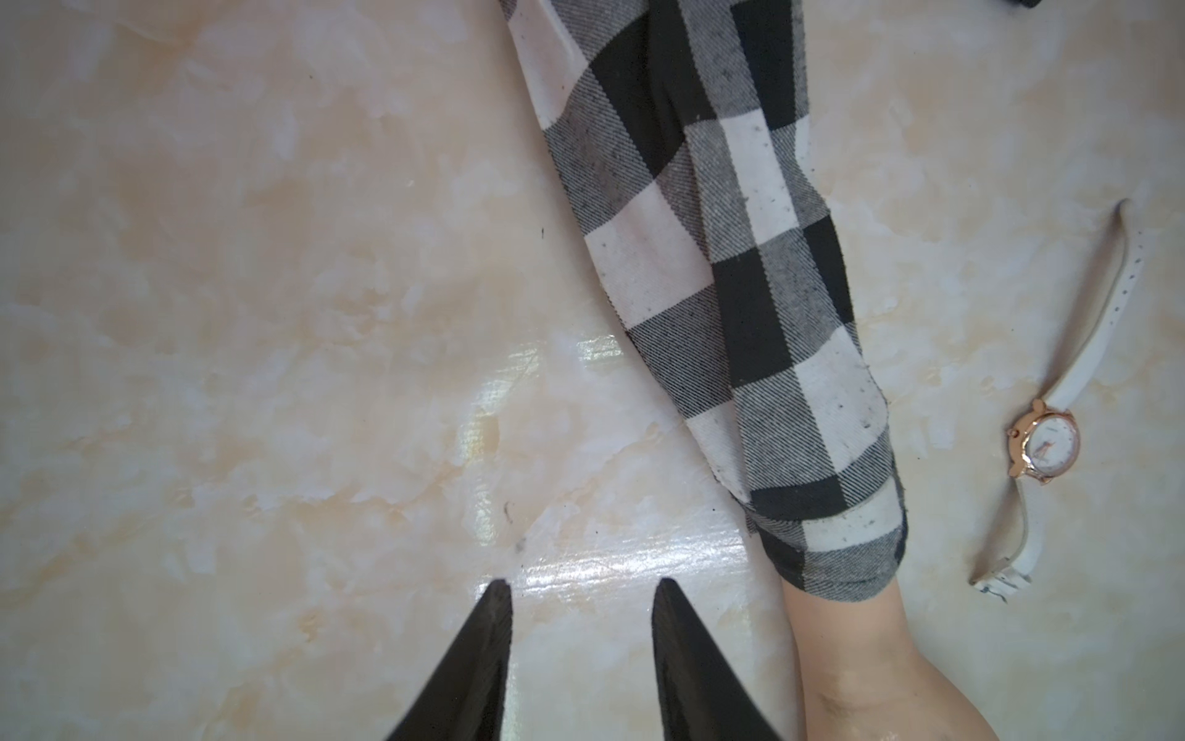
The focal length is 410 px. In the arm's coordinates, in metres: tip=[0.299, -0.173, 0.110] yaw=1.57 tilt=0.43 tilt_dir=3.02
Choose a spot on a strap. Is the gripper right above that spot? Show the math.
Strap: pixel (1063, 392)
Going straight down, the gripper lands at: (575, 473)
Offset right in the picture ~ 0.235 m
Offset up in the picture ~ 0.034 m
Picture right, in the arm's axes = (cos(yaw), sin(yaw)) = (cos(1.57), sin(1.57)) = (0.001, 1.000)
Picture up, in the arm's axes = (-sin(yaw), cos(yaw)) = (-1.000, 0.001)
Move = offset right * picture right + offset up * picture up = 0.235 * (0.001, 1.000) + 0.034 * (-1.000, 0.001) = (-0.034, 0.235) m
New position = tip + move = (0.299, -0.173) + (-0.034, 0.235) = (0.265, 0.062) m
Distance to move = sqrt((-0.034)**2 + 0.235**2) = 0.237 m
Lined up (within 0.02 m)? 0.237 >= 0.02, so no
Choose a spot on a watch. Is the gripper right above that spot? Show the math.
Watch: pixel (1043, 436)
Going straight down, the gripper lands at: (575, 473)
Offset right in the picture ~ 0.226 m
Offset up in the picture ~ 0.014 m
Picture right, in the arm's axes = (cos(yaw), sin(yaw)) = (cos(1.57), sin(1.57)) = (0.001, 1.000)
Picture up, in the arm's axes = (-sin(yaw), cos(yaw)) = (-1.000, 0.001)
Move = offset right * picture right + offset up * picture up = 0.226 * (0.001, 1.000) + 0.014 * (-1.000, 0.001) = (-0.014, 0.226) m
New position = tip + move = (0.299, -0.173) + (-0.014, 0.226) = (0.285, 0.053) m
Distance to move = sqrt((-0.014)**2 + 0.226**2) = 0.226 m
Lined up (within 0.02 m)? 0.226 >= 0.02, so no
